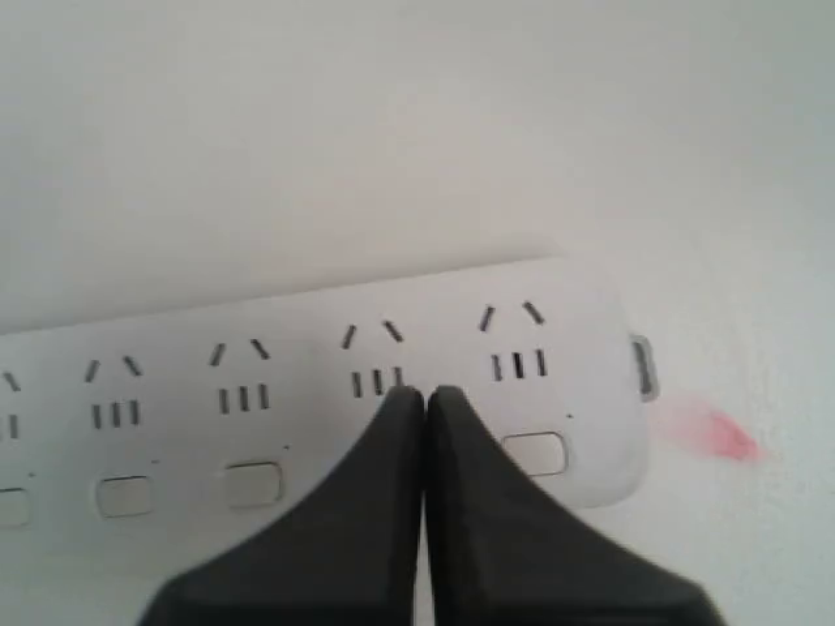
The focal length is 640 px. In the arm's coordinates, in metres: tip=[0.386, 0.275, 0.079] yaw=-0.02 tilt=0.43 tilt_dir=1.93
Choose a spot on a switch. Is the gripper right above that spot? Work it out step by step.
Switch: pixel (253, 485)
Where the gripper would land: (462, 400)
Error right in the picture ≈ -0.061 m
Error up in the picture ≈ -0.025 m
Picture right, in the arm's axes = (cos(yaw), sin(yaw)) = (cos(-0.02), sin(-0.02)) = (1.000, -0.020)
Picture up, in the arm's axes = (-sin(yaw), cos(yaw)) = (0.020, 1.000)
Move = error right × picture right + error up × picture up = -0.061 × (1.000, -0.020) + (-0.025) × (0.020, 1.000) = (-0.061, -0.024) m
New position = tip + move = (0.386, 0.275) + (-0.061, -0.024) = (0.325, 0.251) m
Length of the move = √((-0.061)² + (-0.024)²) = 0.066 m
Lined up (within 0.02 m)? 0.066 ≥ 0.02, so no
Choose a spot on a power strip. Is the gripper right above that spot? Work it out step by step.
Power strip: pixel (163, 436)
Where the gripper would land: (462, 400)
Error right in the picture ≈ -0.091 m
Error up in the picture ≈ -0.012 m
Picture right, in the arm's axes = (cos(yaw), sin(yaw)) = (cos(-0.02), sin(-0.02)) = (1.000, -0.020)
Picture up, in the arm's axes = (-sin(yaw), cos(yaw)) = (0.020, 1.000)
Move = error right × picture right + error up × picture up = -0.091 × (1.000, -0.020) + (-0.012) × (0.020, 1.000) = (-0.091, -0.010) m
New position = tip + move = (0.386, 0.275) + (-0.091, -0.010) = (0.295, 0.265) m
Length of the move = √((-0.091)² + (-0.010)²) = 0.092 m
Lined up (within 0.02 m)? 0.092 ≥ 0.02, so no
